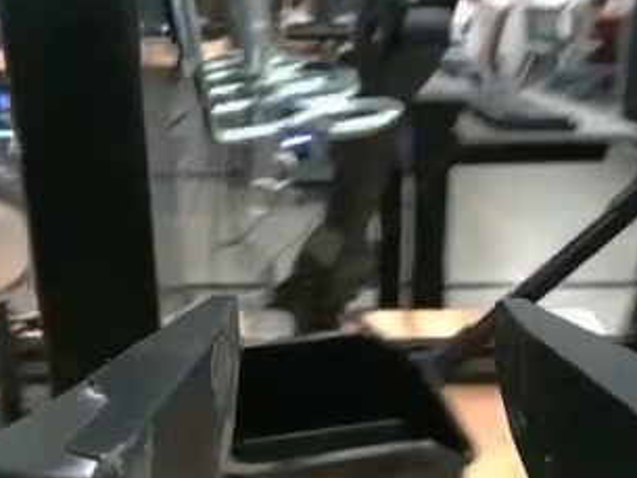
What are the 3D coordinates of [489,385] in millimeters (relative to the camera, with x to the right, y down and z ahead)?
(191, 162, 762)

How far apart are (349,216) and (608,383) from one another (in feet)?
1.942

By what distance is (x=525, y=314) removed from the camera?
96 millimetres

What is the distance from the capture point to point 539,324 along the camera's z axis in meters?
0.092

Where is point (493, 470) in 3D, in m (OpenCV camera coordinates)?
(0.160, 0.211, 0.626)

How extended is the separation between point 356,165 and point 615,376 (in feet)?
1.858

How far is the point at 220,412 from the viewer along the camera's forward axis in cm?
9.1

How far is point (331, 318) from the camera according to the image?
0.726m

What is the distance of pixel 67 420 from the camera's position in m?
0.065

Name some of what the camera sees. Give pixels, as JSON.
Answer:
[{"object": "bin", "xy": [333, 433]}]

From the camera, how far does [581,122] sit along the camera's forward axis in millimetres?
1330

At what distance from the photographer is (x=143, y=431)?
0.064 meters

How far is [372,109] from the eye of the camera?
598 millimetres

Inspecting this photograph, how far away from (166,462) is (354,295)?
0.654 m

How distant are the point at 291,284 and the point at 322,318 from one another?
0.049m
